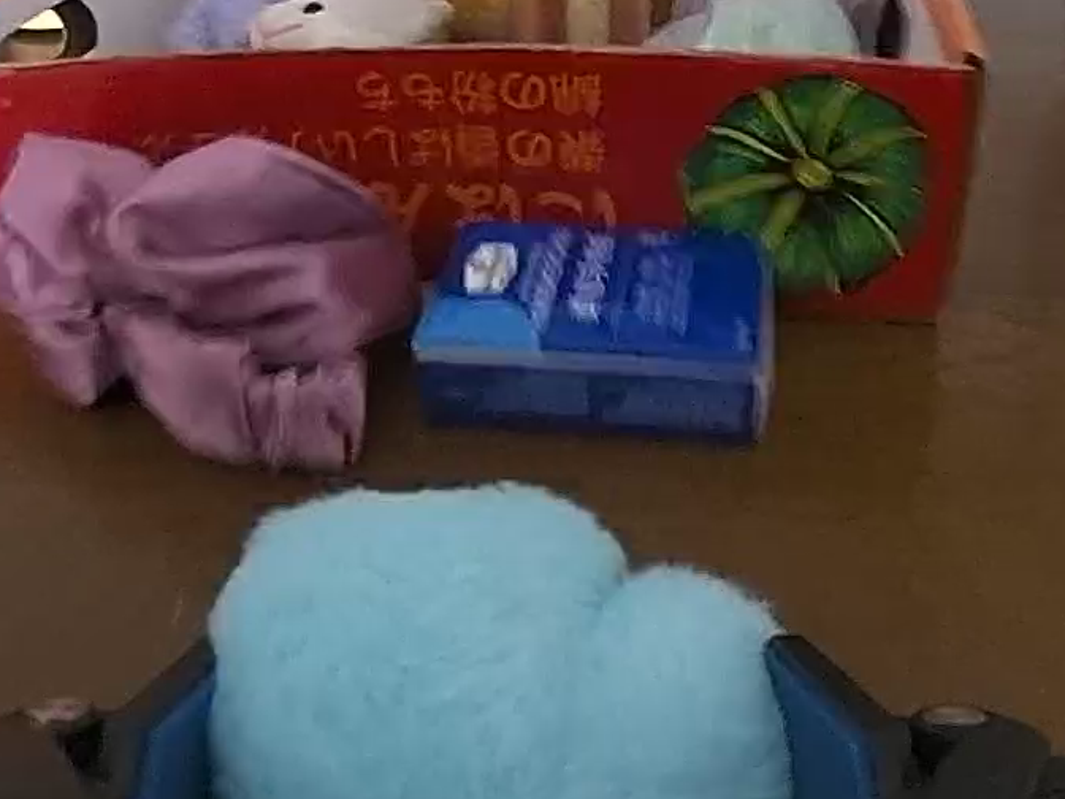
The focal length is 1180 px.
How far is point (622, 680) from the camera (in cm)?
11.9
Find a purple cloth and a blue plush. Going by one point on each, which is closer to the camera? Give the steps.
Purple cloth: at (229, 275), depth ≈ 24.3 cm
Blue plush: at (492, 755), depth ≈ 11.4 cm
Depths: 11.4 < 24.3
Closer to the camera: blue plush
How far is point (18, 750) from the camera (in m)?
0.09
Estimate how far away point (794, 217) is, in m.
0.28
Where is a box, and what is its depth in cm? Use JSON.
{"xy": [466, 132], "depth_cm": 27.8}
